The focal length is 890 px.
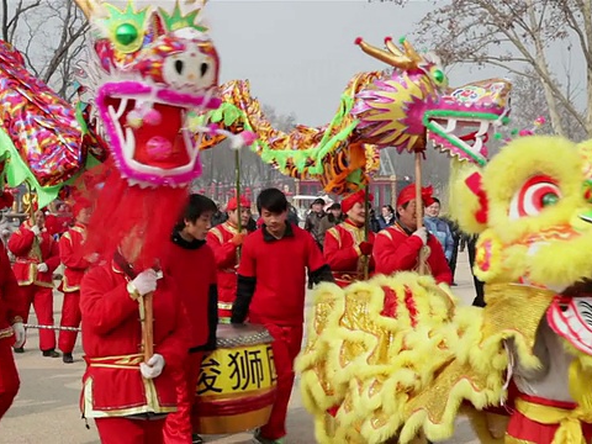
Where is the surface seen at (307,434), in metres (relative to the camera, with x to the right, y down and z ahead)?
(0.08, 1.48, 6.18)

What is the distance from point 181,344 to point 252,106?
13.6 ft

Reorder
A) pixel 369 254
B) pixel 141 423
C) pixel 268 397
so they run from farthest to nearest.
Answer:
pixel 369 254 → pixel 268 397 → pixel 141 423

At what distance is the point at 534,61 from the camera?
15201mm

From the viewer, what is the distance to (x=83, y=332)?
3.82 metres

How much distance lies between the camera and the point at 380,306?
4257 mm

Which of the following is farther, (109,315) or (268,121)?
(268,121)

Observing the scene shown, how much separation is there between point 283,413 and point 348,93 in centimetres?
229

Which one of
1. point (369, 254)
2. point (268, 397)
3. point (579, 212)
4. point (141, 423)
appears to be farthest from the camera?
point (369, 254)

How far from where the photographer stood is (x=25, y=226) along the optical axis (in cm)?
976

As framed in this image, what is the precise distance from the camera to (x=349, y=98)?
624cm

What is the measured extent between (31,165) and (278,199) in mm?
2316

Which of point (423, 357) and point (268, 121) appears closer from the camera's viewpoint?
point (423, 357)

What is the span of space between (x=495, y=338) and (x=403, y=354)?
750 millimetres

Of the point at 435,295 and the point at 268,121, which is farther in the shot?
the point at 268,121

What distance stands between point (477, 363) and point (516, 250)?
45 centimetres

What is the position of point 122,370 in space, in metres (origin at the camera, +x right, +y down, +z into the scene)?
(-0.73, 0.63, 3.72)

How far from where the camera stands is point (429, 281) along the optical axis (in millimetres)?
4314

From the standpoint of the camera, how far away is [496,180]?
330 centimetres

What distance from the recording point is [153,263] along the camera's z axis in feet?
12.0

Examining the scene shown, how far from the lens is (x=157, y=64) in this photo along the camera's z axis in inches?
126

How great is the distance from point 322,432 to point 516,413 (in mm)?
1404

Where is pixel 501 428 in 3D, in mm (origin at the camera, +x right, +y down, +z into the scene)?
(818, 824, 3566)
